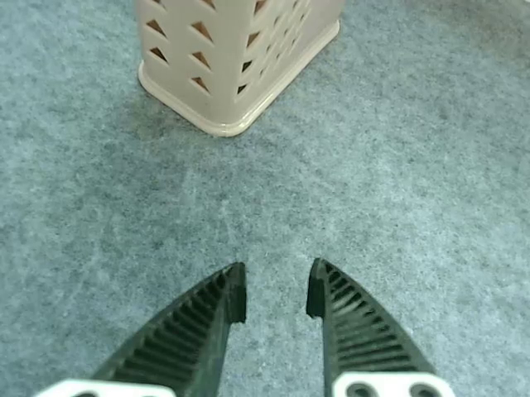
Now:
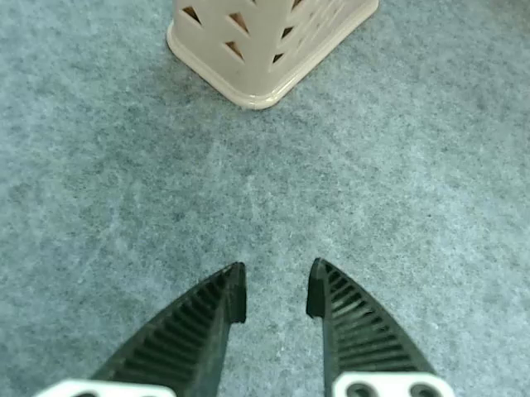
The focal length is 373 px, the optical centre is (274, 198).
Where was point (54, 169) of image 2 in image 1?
[36, 208]
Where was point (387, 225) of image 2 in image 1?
[358, 237]
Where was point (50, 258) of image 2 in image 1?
[36, 294]
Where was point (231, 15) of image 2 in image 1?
[194, 54]
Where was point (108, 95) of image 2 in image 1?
[85, 134]
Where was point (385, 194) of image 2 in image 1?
[355, 208]
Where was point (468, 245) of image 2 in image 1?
[438, 250]
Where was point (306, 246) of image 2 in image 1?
[282, 263]
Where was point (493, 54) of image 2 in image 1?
[452, 65]
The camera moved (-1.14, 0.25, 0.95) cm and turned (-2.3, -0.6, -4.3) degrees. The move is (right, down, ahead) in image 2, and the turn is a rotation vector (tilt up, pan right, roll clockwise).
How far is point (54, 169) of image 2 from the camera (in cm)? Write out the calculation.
Same point in image 1: (36, 208)
Lens distortion: small
Without the rotation = (36, 208) rotated by (2.3, 0.6, 4.3) degrees = (42, 175)
Disparity in x = 42 - 54 = -12 px
Pixels from centre = 42 - 274 = -232 px
Depth = (focal length · move right - pixels from centre · move ahead) / disparity = (373 · (-1.14) - (-232) · 0.95) / (-12) = (-425.22 - (-220.4)) / (-12) = -204.82 / (-12) = 17.1 cm
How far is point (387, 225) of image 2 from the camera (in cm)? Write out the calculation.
Same point in image 1: (358, 237)
Lens distortion: small
Without the rotation = (358, 237) rotated by (2.3, 0.6, 4.3) degrees = (359, 228)
Disparity in x = 359 - 387 = -28 px
Pixels from centre = 359 - 274 = 85 px
Depth = (focal length · move right - pixels from centre · move ahead) / disparity = (373 · (-1.14) - 85 · 0.95) / (-28) = (-425.22 - 80.75) / (-28) = -505.97 / (-28) = 18.1 cm
